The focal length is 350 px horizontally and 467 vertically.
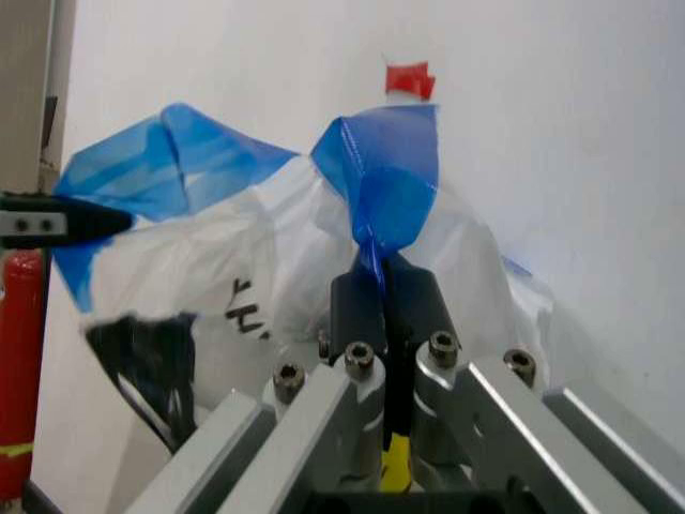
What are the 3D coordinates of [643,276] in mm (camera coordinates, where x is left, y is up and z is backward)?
(-263, -10, -297)

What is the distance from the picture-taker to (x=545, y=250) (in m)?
0.33

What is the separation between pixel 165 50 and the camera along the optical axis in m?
0.60

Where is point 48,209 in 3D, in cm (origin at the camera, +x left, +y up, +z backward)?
(16.3, 2.2, -19.1)

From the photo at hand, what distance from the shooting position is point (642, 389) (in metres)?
0.29

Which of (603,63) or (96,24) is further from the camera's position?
(96,24)

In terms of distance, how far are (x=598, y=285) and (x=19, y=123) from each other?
2402 mm

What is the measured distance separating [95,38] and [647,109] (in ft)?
2.97

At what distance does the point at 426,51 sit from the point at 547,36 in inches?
4.71

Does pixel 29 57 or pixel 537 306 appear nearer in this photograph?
pixel 537 306

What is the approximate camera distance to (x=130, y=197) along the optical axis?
215 millimetres

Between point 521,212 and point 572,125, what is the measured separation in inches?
2.91

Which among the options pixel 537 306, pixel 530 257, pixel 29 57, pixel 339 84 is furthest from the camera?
pixel 29 57

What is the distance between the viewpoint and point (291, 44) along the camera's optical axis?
47.9 centimetres

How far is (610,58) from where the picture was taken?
31.4 cm

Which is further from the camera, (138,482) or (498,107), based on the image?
(138,482)

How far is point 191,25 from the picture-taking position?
1.880ft

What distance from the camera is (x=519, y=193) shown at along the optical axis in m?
0.34

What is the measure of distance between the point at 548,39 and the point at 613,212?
14.0 centimetres

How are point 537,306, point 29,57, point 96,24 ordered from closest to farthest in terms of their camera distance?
point 537,306, point 96,24, point 29,57

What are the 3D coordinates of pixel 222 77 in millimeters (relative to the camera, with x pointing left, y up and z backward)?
(183, 214, -537)

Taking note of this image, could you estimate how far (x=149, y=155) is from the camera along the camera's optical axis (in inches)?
8.43

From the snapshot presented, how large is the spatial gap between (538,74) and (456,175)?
10.4cm
